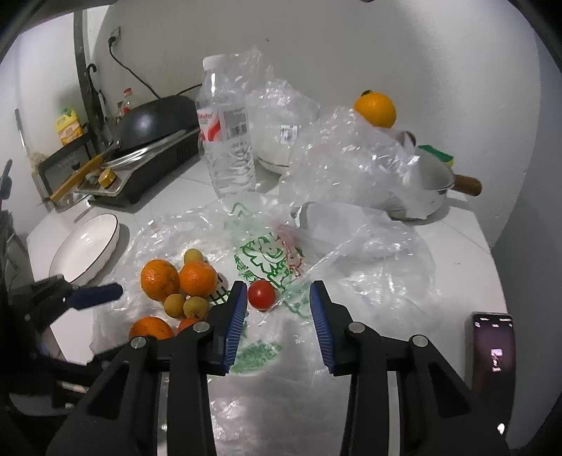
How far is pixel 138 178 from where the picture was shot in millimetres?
363

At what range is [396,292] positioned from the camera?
0.155m

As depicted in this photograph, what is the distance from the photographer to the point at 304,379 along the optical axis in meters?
0.136

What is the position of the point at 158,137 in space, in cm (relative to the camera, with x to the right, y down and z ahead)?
(-28.7, -22.2, 42.8)

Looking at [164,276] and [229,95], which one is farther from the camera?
[229,95]

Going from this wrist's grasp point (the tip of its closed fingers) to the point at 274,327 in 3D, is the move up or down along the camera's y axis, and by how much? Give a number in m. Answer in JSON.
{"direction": "down", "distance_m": 0.051}

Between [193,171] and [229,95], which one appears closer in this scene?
[229,95]

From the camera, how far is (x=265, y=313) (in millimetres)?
192

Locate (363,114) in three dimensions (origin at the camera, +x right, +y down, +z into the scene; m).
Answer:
(0.176, -0.237, 0.376)

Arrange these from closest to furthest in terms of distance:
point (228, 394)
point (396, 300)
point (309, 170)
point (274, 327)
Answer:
point (228, 394), point (396, 300), point (274, 327), point (309, 170)

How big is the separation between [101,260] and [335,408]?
1.073 feet

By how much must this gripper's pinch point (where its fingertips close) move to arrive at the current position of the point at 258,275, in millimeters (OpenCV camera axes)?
(-22, 13, 97)

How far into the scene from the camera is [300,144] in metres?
0.216

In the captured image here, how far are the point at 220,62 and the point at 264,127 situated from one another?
0.511ft

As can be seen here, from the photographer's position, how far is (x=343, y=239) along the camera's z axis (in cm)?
19.1

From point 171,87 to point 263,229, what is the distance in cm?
73.3

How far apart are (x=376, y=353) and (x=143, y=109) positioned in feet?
2.058

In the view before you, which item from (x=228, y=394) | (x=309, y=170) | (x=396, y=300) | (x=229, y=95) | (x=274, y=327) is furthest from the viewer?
(x=229, y=95)

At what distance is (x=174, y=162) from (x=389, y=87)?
561mm

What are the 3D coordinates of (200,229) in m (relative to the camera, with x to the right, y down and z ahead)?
(-0.096, 0.000, 0.257)

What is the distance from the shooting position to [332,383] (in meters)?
0.129

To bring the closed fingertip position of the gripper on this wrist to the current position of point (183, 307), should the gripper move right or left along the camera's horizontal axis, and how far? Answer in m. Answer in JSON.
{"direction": "left", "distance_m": 0.092}

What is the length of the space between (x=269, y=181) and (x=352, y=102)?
324mm

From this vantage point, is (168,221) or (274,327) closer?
(274,327)

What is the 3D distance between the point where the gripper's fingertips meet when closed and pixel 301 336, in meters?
0.069

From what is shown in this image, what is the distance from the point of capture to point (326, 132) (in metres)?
0.194

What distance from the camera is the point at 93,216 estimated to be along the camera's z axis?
387 mm
